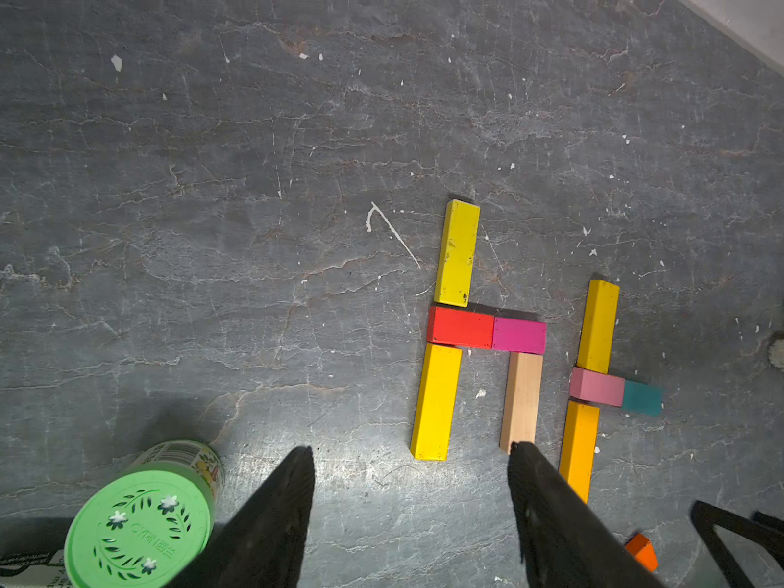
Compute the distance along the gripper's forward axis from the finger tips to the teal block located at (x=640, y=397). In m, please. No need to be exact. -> 0.21
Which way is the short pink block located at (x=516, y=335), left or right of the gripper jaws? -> right
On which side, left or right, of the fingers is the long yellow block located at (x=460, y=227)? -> right
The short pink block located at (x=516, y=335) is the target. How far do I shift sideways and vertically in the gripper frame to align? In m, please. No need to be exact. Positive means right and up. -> (0.10, -0.09)
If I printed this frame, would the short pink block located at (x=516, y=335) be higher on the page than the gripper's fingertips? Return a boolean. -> True
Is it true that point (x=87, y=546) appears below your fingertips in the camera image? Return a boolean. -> True
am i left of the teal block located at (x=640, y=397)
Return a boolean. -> True
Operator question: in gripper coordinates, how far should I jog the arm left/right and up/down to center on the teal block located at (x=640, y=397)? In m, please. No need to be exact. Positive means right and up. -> (0.25, -0.18)
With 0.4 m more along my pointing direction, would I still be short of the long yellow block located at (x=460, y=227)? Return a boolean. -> False
